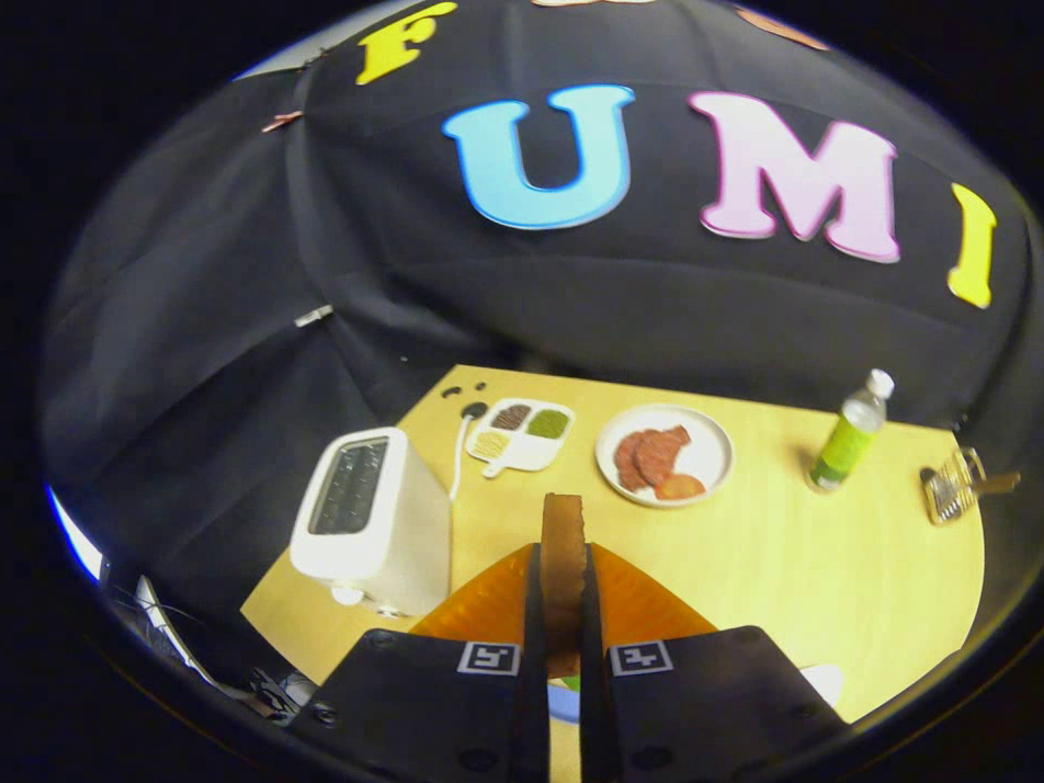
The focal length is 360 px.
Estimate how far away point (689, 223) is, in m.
0.464
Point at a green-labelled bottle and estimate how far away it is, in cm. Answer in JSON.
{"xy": [861, 412], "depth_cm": 33.3}
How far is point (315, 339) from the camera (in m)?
0.772
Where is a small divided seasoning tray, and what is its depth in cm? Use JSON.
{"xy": [520, 431], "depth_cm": 60.0}
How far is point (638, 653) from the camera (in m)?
0.065
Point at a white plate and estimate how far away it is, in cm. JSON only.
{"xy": [705, 456], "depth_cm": 51.4}
